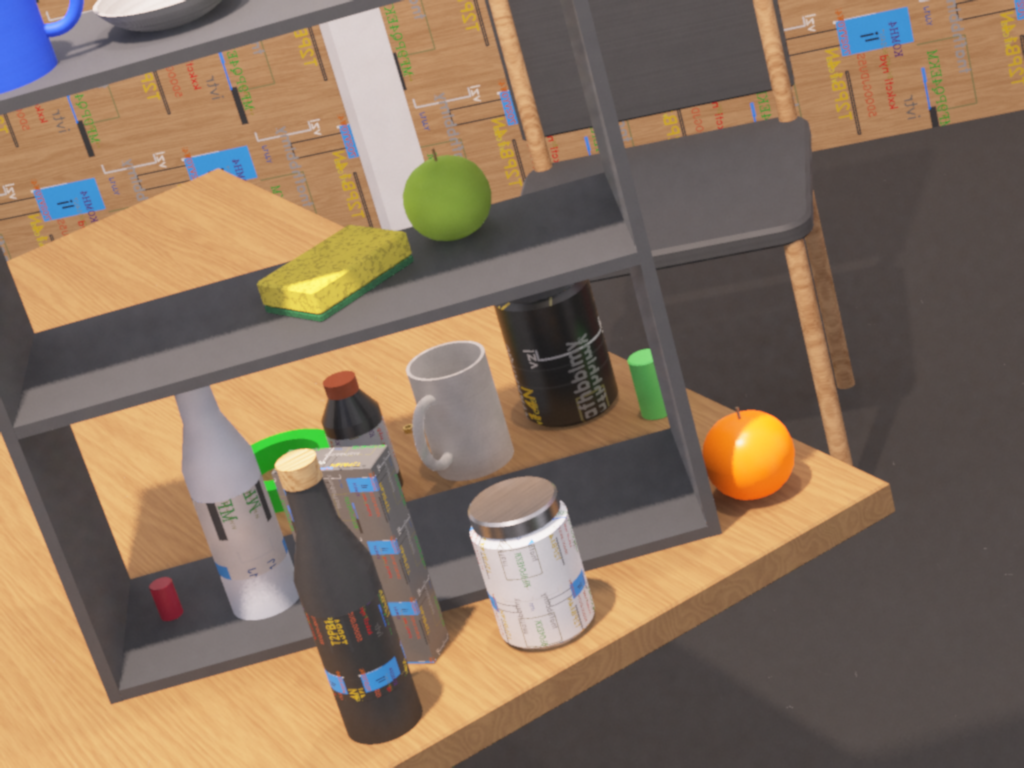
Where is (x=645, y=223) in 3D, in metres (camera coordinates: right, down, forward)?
(0.187, -0.225, 3.176)

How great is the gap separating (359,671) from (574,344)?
47.2cm

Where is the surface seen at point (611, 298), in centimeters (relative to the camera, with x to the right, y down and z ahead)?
(18.1, -15.5, 411.1)

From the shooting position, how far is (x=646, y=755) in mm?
2856

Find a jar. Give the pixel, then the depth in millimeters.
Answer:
(530,563), 1706 millimeters

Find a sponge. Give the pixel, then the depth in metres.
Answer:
(335, 272), 1.766 metres

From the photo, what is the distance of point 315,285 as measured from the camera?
1753mm

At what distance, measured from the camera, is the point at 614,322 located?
4.017 meters

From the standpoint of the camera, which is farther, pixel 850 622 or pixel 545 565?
pixel 850 622

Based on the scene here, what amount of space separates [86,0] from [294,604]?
285.9 cm

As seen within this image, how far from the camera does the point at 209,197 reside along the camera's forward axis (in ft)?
9.446

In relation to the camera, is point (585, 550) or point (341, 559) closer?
point (341, 559)

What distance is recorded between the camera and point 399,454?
2.103 meters

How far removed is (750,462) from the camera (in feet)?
5.983

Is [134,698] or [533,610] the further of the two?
[134,698]

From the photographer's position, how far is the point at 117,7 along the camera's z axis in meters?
1.712

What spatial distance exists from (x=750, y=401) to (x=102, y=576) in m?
1.881

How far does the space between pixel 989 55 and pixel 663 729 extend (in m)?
1.952

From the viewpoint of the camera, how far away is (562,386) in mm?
2040
